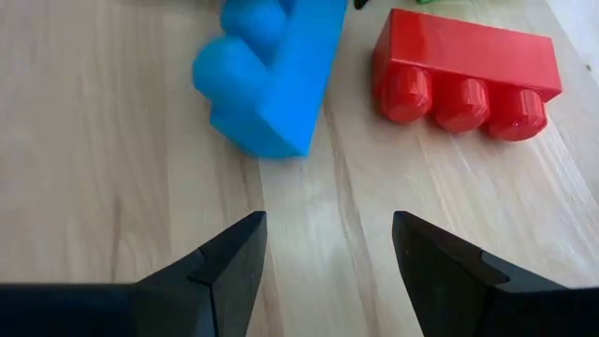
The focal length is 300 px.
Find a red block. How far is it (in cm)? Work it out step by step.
Pixel: (464, 70)
Opposite edges: (372, 61), (556, 95)
Size in the image = sqrt((556 - 372)**2 + (95 - 61)**2) = 187 px
True size ~ 10.2 cm
Distance = focal length * true size / size in the image = 300 * 10.2 / 187 = 16.4 cm
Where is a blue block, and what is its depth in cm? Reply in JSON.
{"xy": [263, 66], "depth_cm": 13.7}
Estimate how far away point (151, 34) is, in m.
0.19
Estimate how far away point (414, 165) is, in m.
0.17
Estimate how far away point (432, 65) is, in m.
0.16
